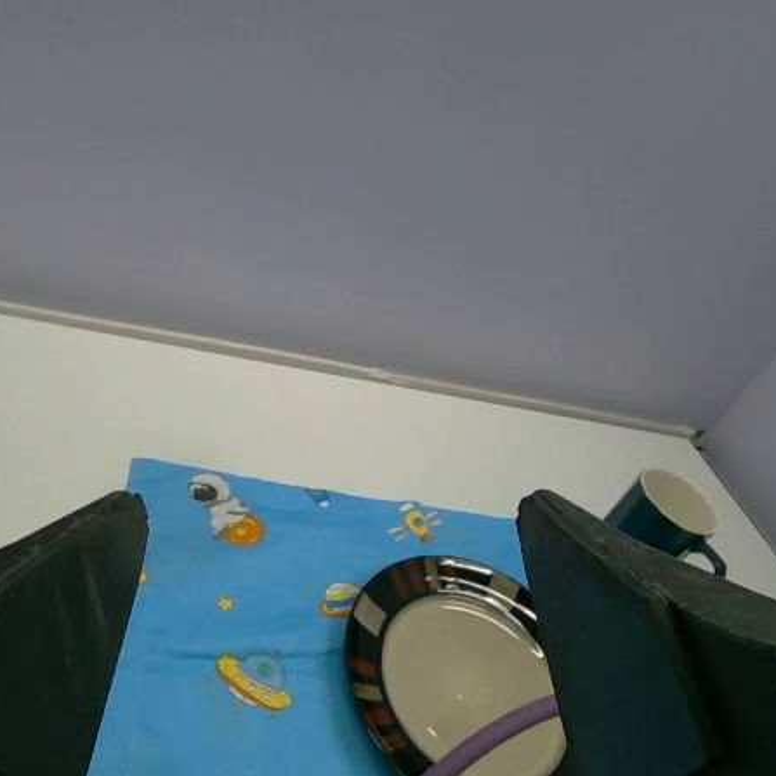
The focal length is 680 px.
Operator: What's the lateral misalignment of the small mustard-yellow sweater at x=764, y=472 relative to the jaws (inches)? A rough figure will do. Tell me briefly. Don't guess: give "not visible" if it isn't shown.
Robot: not visible
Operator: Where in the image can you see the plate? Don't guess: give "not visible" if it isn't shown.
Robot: x=466, y=667
